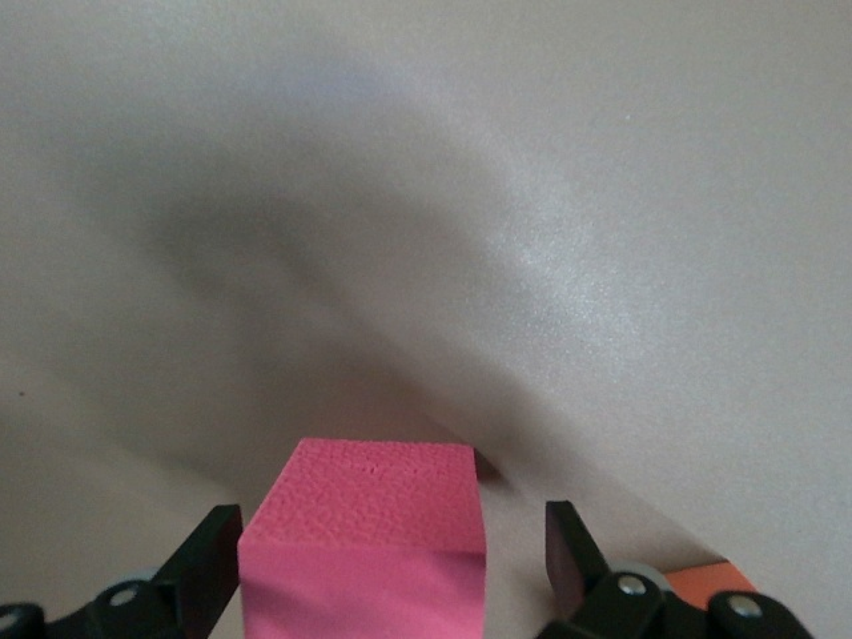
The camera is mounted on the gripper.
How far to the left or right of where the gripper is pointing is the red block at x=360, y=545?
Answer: left by 0.6 centimeters
